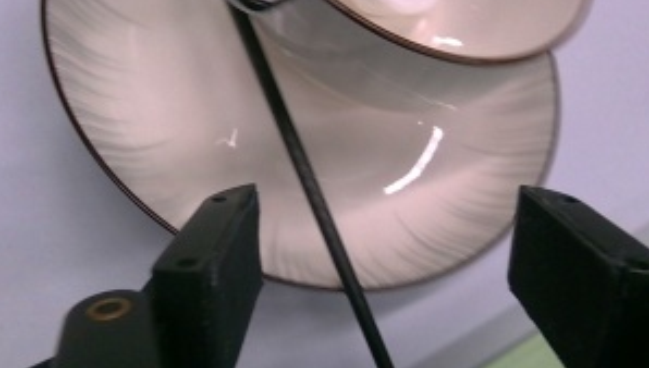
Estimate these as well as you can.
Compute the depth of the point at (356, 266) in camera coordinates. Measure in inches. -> 6.0 inches
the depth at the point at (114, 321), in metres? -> 0.066 metres
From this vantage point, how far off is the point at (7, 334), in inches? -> 5.4 inches
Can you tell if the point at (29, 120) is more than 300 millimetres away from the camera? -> no
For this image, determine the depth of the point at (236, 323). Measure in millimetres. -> 84 millimetres
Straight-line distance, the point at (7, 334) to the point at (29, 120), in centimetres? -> 6.8 centimetres
